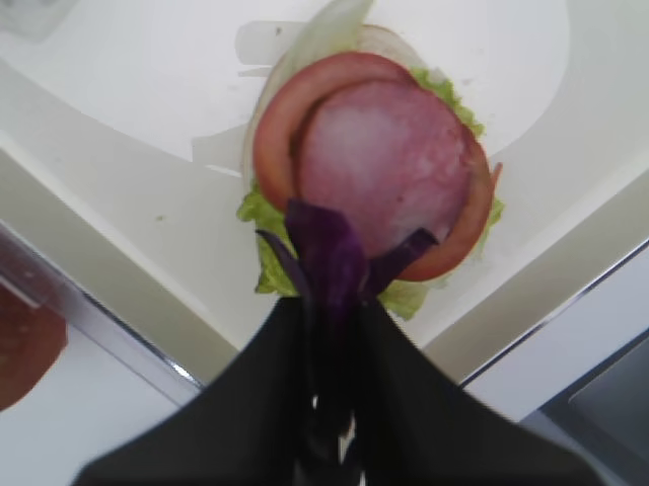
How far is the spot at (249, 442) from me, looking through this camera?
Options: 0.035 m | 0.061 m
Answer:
0.061 m
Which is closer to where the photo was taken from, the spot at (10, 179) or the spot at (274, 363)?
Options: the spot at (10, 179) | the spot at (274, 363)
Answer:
the spot at (274, 363)
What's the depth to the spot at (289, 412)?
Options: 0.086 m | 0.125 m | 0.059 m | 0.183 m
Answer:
0.086 m
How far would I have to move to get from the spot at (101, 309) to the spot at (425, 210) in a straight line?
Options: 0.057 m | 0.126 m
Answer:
0.126 m
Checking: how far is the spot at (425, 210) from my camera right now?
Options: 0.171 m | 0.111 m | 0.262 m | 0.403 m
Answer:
0.171 m
